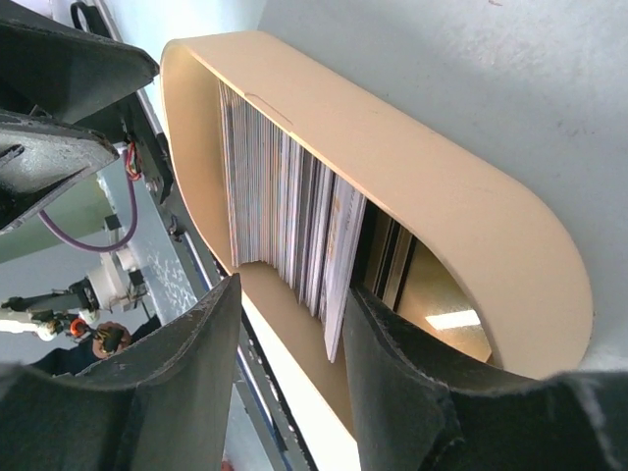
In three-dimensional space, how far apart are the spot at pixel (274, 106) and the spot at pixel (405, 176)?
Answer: 4.8 cm
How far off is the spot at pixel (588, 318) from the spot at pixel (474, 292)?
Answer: 4.0 cm
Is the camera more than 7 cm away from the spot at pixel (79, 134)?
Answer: yes
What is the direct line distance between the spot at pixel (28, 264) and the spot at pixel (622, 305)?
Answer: 228.3 cm
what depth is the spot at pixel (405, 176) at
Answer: 10.1 cm
